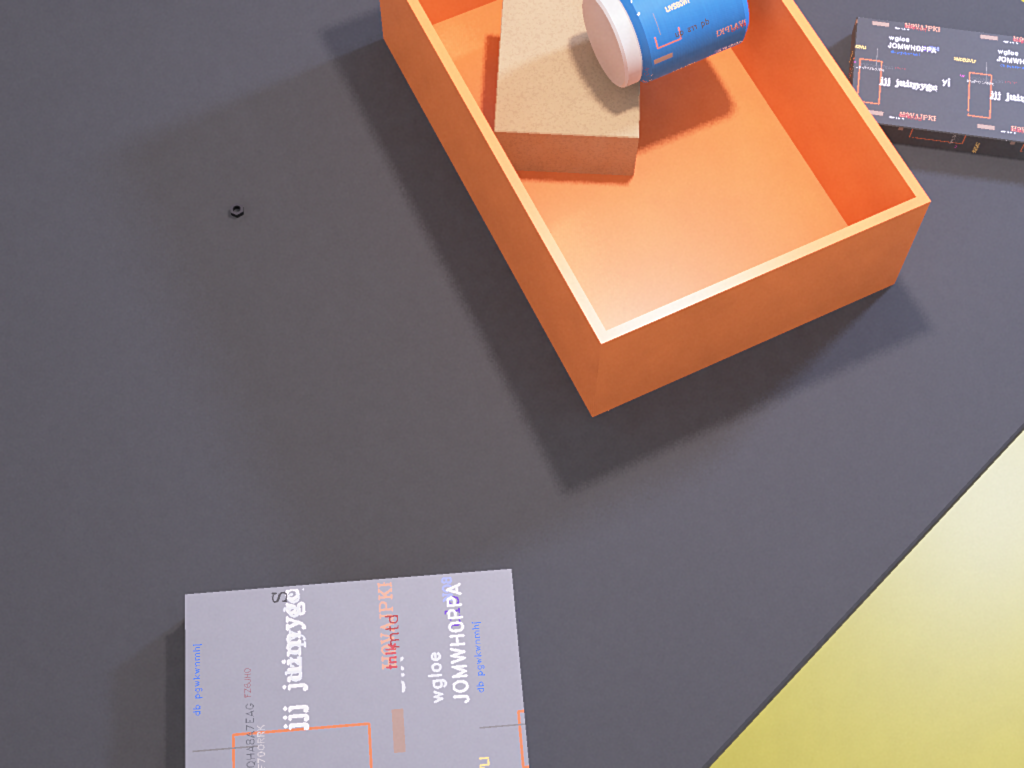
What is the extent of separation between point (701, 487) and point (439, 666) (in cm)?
23.6

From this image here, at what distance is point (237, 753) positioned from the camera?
1098 mm

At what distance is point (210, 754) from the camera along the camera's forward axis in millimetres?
1098

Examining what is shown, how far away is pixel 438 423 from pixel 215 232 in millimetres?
239

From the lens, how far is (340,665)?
112.4cm

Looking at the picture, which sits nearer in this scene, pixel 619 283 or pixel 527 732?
pixel 527 732

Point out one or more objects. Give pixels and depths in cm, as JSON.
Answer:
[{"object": "box", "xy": [560, 95], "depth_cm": 129.1}]

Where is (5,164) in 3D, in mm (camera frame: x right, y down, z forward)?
(-401, -174, 1328)

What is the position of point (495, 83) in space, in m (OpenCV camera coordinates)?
(-0.013, -0.244, 1.361)

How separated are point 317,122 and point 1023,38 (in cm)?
57.5

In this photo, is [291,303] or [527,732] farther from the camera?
[291,303]

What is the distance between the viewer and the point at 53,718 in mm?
1138

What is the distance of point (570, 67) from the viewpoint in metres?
1.302

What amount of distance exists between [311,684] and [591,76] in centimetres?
51.2

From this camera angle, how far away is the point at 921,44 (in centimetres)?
135.6

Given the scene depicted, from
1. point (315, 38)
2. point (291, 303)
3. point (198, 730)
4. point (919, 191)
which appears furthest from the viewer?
point (315, 38)

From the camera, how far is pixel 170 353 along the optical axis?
1.257m

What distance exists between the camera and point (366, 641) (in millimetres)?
1131
